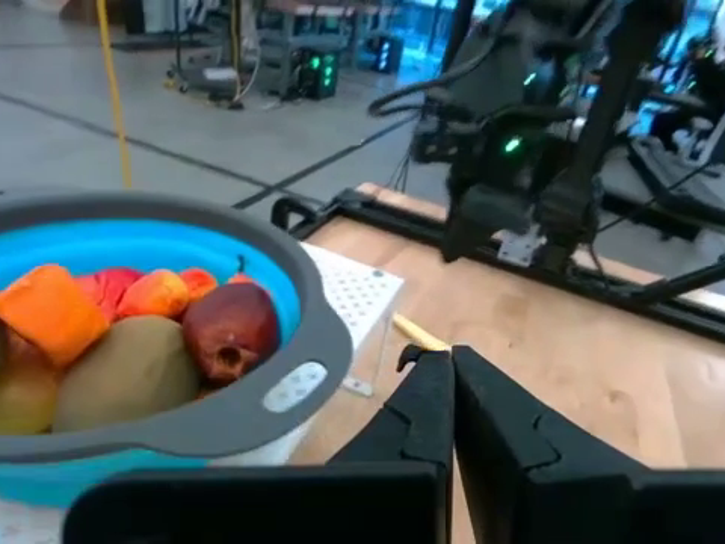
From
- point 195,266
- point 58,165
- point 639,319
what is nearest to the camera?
point 195,266

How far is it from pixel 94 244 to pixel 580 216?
60.5 centimetres

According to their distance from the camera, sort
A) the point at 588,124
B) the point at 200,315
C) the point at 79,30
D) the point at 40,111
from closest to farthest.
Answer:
the point at 200,315 → the point at 588,124 → the point at 40,111 → the point at 79,30

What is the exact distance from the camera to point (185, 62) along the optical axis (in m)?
4.830

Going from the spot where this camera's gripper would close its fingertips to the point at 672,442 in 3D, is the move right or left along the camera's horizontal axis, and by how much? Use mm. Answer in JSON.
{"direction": "right", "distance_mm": 312}

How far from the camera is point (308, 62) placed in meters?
4.968

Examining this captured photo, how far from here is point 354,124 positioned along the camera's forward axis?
4557 millimetres

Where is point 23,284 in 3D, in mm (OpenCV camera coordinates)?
(-135, 5, 204)

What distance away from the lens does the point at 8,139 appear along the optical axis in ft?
10.080

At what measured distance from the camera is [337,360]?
8.17 inches

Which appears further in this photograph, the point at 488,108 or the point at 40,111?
the point at 40,111

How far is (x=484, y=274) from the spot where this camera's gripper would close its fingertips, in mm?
657

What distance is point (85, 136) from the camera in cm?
329.3

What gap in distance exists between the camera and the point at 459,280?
2.356 feet

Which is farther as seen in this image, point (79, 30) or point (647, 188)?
point (79, 30)

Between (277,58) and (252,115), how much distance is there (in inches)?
36.80

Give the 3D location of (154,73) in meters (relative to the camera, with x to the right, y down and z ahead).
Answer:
(-2.013, -1.935, 4.926)

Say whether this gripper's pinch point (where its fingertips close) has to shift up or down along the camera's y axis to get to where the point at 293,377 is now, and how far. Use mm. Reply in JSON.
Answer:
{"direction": "down", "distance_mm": 24}

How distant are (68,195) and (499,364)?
45.2 cm

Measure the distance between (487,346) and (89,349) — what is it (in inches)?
18.16

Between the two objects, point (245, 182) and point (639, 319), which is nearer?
point (639, 319)

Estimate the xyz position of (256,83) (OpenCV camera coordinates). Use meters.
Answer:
(-1.045, -1.861, 4.941)

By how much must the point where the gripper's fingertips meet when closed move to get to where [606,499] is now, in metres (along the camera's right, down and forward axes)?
(0.001, -0.001, -0.070)

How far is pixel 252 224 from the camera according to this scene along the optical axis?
11.98 inches

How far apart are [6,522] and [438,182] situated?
3.418 meters

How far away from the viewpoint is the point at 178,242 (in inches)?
12.54

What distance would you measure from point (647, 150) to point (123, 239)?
132.7 centimetres
